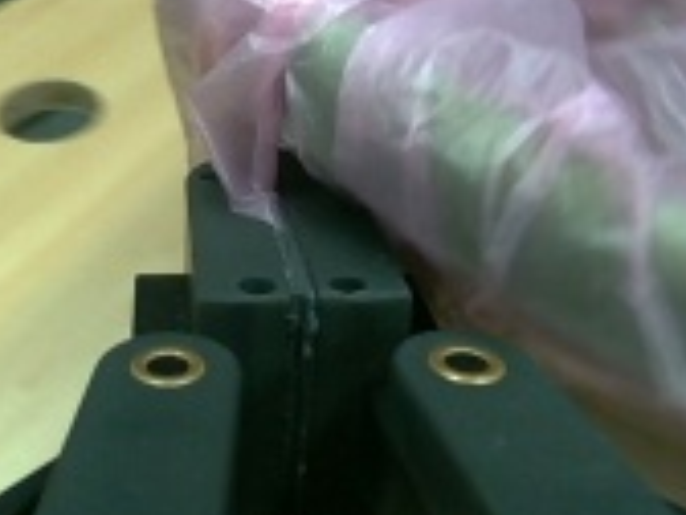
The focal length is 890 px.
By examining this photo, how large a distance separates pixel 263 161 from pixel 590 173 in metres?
0.04

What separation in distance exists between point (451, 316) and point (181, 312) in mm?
29

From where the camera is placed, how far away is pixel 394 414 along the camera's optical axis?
79mm

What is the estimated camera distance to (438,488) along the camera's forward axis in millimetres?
70

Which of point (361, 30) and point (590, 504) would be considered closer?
point (590, 504)

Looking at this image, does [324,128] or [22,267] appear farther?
[22,267]

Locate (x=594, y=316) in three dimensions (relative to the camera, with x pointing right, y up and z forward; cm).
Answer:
(2.4, -0.6, 9.4)

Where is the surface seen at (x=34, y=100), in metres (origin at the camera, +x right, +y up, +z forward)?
(-0.145, 0.074, 0.399)

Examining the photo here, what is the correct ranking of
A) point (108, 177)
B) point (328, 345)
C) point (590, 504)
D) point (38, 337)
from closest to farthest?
point (590, 504), point (328, 345), point (38, 337), point (108, 177)

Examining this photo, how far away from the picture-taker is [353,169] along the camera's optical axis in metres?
0.10

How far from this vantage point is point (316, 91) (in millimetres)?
98

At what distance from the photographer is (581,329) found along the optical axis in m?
0.09

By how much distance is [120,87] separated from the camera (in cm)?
40.9

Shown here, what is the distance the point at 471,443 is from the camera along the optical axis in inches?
2.70

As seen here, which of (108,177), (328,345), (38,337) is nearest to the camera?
(328,345)

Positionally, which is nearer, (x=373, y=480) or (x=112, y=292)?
(x=373, y=480)

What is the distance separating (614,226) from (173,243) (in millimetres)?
265

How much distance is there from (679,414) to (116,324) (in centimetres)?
24.1

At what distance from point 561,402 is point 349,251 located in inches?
1.06

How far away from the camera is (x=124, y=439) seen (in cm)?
6.4

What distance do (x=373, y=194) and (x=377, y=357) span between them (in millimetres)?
20

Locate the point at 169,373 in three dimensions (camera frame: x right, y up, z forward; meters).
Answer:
(-0.015, -0.010, 0.075)

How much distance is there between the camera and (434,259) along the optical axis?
0.10 meters
